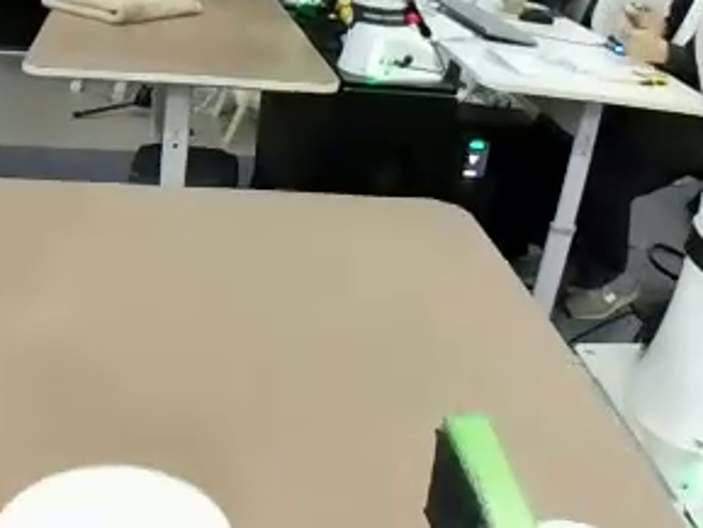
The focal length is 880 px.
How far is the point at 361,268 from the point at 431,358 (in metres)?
0.13

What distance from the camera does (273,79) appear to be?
1.62 m

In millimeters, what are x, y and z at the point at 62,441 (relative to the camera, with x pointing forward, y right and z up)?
(450, -153, -98)

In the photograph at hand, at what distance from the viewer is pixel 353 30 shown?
179.5 cm

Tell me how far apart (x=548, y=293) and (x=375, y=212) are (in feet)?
4.35

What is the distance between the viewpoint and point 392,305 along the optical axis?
0.64 metres

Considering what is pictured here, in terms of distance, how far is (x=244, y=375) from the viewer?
535mm

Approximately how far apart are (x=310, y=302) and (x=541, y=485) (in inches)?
8.90

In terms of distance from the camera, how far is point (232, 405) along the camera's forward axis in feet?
1.66

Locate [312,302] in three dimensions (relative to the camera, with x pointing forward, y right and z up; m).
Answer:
(0.631, -0.027, -0.028)

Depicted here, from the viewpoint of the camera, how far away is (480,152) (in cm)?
276.3

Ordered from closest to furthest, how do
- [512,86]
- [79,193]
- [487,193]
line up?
[79,193], [512,86], [487,193]

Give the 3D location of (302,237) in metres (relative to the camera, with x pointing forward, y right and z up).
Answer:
(0.731, -0.040, 0.022)

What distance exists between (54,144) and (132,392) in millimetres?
3168

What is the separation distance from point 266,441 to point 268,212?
0.32m

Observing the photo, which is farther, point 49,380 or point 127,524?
point 49,380

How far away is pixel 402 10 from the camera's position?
1756 mm

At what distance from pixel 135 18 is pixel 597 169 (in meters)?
1.30

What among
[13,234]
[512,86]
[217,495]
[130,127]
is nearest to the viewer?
[217,495]

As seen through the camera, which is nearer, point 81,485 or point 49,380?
point 81,485

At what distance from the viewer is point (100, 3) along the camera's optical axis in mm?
1925

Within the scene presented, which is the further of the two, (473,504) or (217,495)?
(217,495)

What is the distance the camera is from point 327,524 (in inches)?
16.88
